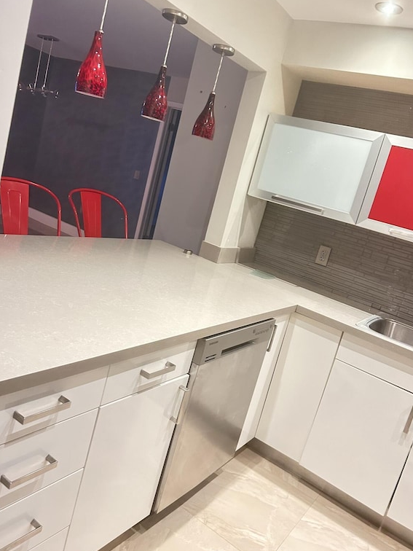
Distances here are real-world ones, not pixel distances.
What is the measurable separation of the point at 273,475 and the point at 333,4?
233cm

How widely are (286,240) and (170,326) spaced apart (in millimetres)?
1627

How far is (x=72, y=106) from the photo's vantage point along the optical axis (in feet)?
21.7

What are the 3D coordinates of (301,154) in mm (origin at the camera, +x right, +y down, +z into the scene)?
(524, -667, 2575)

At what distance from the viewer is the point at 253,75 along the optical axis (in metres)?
2.60

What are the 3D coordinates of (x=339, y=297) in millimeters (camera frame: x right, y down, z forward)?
(769, 128, 2713)

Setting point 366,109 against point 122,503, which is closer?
point 122,503

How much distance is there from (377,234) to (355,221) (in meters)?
0.32

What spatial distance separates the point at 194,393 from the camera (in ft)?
5.71

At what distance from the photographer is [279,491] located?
231cm

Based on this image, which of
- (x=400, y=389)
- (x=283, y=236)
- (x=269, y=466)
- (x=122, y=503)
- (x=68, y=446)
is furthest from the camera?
(x=283, y=236)

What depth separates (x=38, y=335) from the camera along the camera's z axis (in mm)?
1229

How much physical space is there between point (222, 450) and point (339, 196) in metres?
1.40

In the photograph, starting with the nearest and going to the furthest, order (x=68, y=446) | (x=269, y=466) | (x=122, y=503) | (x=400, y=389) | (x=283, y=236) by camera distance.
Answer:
(x=68, y=446), (x=122, y=503), (x=400, y=389), (x=269, y=466), (x=283, y=236)

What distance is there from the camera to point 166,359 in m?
1.56

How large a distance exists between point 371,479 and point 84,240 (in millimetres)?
1806

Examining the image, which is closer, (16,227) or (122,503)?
(122,503)

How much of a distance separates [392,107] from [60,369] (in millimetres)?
2336

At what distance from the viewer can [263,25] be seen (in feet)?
7.67

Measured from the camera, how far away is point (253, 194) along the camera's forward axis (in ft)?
9.13

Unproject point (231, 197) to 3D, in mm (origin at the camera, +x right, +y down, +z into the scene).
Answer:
(149, -457, 2727)

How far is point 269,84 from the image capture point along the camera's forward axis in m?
2.61

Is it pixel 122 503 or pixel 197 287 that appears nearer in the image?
pixel 122 503
